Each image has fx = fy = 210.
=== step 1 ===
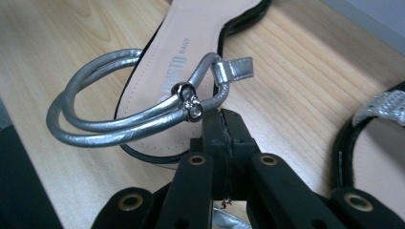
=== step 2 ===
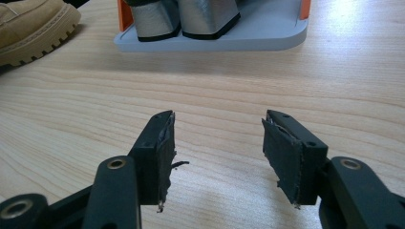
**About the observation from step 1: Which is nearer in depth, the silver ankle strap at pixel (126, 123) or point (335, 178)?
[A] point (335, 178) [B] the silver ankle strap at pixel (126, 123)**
[B]

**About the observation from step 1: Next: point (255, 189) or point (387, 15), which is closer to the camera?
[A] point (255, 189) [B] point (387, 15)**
[A]

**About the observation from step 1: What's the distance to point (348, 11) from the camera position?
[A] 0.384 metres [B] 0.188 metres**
[B]

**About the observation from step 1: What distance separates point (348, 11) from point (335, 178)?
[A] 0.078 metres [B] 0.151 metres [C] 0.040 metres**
[B]

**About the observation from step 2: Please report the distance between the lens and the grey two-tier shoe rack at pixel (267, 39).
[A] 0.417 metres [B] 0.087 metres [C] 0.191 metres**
[C]

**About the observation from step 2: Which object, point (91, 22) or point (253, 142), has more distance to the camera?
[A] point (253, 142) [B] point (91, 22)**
[B]

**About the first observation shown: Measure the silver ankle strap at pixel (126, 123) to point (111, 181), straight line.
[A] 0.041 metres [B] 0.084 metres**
[B]

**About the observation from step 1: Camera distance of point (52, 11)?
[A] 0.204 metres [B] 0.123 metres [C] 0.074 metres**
[A]

